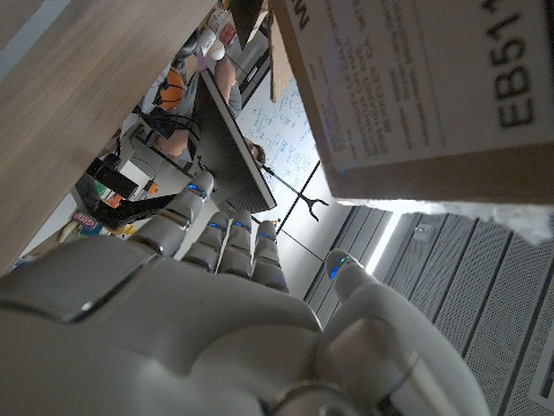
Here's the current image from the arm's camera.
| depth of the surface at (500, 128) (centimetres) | 5.5 |
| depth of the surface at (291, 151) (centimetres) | 218.7 |
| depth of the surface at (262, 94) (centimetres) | 209.5 |
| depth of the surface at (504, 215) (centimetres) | 5.9 |
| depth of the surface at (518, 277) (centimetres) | 116.7 |
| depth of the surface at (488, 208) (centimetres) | 6.2 |
